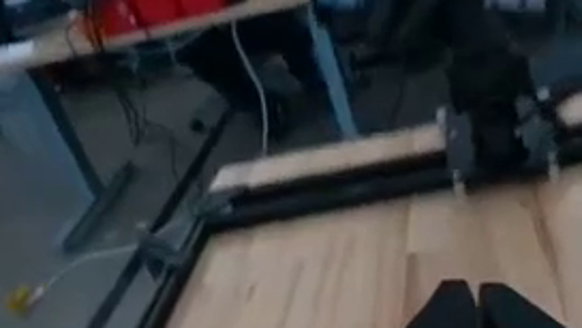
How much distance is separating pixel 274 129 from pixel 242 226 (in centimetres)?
255.7

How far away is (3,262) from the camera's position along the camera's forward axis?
3155 mm

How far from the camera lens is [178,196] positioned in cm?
318.9

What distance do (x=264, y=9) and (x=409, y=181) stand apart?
67.46 inches

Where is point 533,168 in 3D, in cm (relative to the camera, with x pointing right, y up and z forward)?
(27.0, -0.4, 73.8)

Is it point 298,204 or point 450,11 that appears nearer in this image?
point 450,11

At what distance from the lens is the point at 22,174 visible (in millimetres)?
4112

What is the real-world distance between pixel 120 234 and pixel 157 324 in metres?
2.409

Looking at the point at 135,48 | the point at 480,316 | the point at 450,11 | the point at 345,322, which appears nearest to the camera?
the point at 480,316

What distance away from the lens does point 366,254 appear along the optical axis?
2.350 ft

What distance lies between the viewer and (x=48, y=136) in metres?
3.246

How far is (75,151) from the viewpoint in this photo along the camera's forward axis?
130.02 inches

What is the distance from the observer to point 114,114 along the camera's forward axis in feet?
14.244

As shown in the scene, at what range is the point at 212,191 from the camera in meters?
0.948

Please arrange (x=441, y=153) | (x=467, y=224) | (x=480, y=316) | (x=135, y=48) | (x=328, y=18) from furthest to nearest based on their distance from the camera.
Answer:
(x=135, y=48)
(x=441, y=153)
(x=467, y=224)
(x=328, y=18)
(x=480, y=316)

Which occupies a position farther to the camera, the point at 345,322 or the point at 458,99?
the point at 458,99

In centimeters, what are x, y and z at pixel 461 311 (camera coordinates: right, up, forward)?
(2.2, -1.9, 8.8)

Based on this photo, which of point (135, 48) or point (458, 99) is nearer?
point (458, 99)

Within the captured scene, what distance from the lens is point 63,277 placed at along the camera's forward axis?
2863 millimetres

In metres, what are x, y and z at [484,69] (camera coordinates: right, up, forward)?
(0.199, 0.097, 0.696)

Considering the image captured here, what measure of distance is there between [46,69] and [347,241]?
2646 millimetres

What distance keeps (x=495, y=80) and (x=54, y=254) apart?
2686 millimetres

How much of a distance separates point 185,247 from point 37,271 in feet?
7.745
